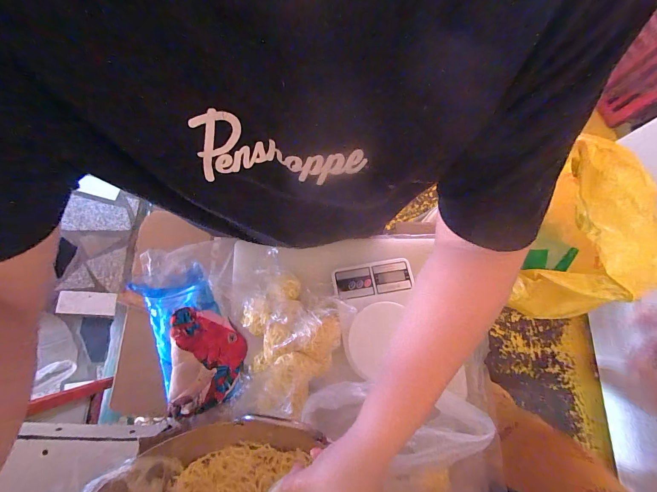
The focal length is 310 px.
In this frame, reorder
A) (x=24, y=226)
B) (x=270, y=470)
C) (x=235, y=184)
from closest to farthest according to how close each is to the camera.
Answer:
(x=24, y=226) < (x=235, y=184) < (x=270, y=470)

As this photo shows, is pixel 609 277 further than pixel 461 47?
Yes

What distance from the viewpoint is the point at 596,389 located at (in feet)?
4.075

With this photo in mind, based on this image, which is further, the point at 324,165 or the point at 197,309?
the point at 197,309

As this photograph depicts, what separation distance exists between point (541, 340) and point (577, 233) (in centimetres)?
104.7

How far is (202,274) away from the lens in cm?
57.8

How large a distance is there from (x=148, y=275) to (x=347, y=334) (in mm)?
392

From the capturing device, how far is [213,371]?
553mm

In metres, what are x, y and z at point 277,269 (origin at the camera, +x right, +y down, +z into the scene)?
(-0.087, 0.040, 0.526)

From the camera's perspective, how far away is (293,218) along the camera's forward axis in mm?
399

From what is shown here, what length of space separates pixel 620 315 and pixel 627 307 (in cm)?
5.4

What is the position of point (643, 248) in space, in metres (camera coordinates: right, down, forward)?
(0.463, 0.004, 0.454)

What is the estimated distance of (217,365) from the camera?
21.75 inches

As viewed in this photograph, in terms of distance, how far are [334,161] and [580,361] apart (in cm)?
157.3

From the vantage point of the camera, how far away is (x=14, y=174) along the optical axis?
202 mm

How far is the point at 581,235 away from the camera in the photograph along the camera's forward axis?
535 mm

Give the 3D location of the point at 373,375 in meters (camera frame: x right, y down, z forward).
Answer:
(0.078, 0.226, 0.540)

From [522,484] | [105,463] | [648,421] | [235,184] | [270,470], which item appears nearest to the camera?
[235,184]

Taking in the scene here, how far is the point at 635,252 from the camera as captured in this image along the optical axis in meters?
0.461

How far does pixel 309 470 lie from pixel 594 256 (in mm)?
544

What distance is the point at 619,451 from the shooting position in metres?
1.128

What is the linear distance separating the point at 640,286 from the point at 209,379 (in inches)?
27.50

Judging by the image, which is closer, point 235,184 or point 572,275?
point 235,184
